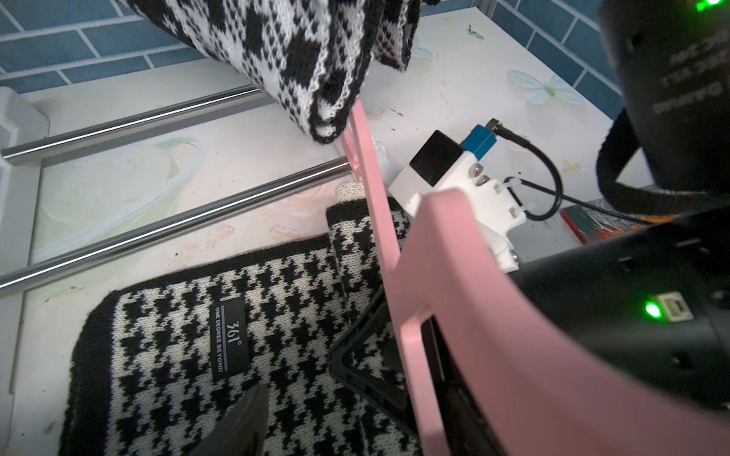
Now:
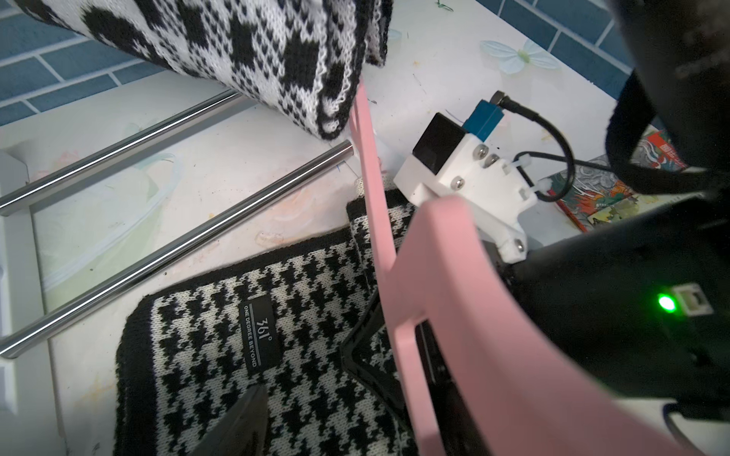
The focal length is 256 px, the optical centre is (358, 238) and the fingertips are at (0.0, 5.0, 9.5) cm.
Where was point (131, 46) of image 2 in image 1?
[161, 20]
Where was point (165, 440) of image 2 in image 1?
[115, 447]
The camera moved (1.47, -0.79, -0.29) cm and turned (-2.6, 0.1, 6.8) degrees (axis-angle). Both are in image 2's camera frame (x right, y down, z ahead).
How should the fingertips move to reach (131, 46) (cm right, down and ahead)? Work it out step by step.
Match in image 1: (161, 20)
Lens distortion: small, but non-square pixels can throw off triangulation
Estimated depth ≈ 17.8 cm
Right of the camera ≈ -15.8 cm
Down from the camera ≈ -12.6 cm
Offset = (right, down, depth) − fingertips = (-15.8, -12.6, 17.8) − (0.0, 5.0, 9.5) = (-15.8, -17.6, 8.3) cm
Between the fingers? no
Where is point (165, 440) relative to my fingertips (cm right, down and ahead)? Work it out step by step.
Match in image 1: (115, 447)
Lens distortion: small, but non-square pixels can throw off triangulation
Estimated depth ≈ 19.0 cm
Right of the camera ≈ -14.4 cm
Down from the camera ≈ 14.1 cm
Offset = (right, down, depth) − fingertips = (-14.4, 14.1, 19.0) − (0.0, 5.0, 9.5) = (-14.4, 9.1, 9.5) cm
Between the fingers? no
